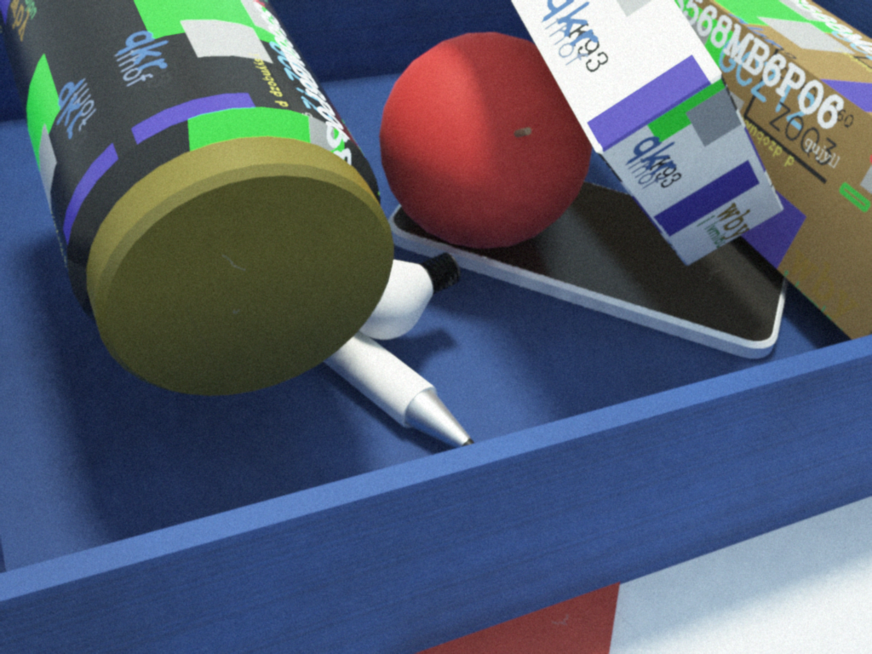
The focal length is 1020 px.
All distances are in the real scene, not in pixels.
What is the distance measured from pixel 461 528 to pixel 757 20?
0.27 meters

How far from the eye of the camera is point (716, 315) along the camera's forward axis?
0.38 m

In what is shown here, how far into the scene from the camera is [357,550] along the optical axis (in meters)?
0.23

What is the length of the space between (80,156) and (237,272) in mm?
47

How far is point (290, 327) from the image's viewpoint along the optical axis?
0.886 feet

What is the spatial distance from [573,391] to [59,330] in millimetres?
176

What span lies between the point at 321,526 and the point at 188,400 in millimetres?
127

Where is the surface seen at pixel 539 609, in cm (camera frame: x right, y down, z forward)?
(2.9, 7.9, 28.5)

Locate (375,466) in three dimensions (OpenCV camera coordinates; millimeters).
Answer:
(-19, 43, 316)

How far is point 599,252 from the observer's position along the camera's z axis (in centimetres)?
39.7

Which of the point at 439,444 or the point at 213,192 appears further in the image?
the point at 439,444

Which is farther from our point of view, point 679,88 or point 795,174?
point 795,174

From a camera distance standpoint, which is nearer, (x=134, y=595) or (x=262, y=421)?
(x=134, y=595)

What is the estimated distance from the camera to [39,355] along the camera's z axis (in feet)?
1.11

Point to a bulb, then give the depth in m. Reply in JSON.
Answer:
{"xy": [410, 295], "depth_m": 0.329}

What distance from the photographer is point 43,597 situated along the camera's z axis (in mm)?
194

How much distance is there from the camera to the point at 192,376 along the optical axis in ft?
0.88

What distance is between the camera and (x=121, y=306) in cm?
24.1
